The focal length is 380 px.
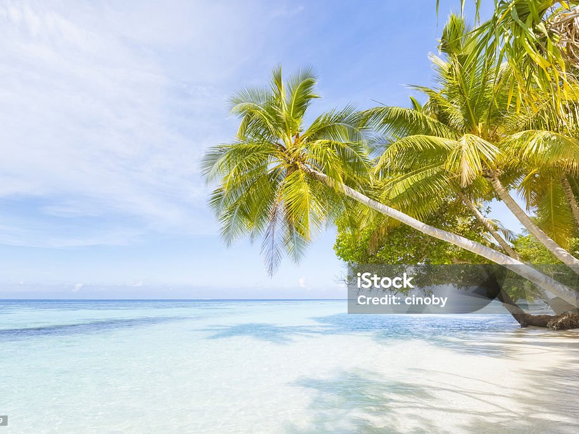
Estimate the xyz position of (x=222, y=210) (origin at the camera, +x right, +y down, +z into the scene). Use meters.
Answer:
(-1.47, -0.15, 8.19)

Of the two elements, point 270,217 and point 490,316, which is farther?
point 490,316

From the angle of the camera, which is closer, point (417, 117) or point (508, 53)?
point (508, 53)

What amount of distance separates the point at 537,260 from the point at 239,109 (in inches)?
574

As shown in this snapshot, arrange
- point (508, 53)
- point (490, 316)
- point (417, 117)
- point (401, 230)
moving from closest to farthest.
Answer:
1. point (508, 53)
2. point (417, 117)
3. point (401, 230)
4. point (490, 316)

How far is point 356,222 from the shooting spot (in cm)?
943

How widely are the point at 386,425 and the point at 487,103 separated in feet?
20.2

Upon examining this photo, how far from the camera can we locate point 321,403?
488 centimetres

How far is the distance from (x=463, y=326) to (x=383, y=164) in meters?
9.62

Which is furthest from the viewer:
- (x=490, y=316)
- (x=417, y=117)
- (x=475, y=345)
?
(x=490, y=316)

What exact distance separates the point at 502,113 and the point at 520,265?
3011 mm

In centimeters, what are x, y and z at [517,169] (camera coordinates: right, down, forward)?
(516, -108, 862)

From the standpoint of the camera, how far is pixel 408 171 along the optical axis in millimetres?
8556

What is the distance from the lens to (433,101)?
27.6 feet

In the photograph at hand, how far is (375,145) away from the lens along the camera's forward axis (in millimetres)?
9454

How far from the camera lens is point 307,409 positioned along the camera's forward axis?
15.3 ft

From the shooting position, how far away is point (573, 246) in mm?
12135

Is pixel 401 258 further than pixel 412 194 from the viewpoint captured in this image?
Yes

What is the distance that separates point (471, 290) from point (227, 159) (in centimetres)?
1230

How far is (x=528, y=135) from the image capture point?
6.17m

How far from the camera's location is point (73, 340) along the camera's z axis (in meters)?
11.8

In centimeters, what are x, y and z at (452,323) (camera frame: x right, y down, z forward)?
(711, 463, 1653)

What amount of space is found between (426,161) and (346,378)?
4.68m
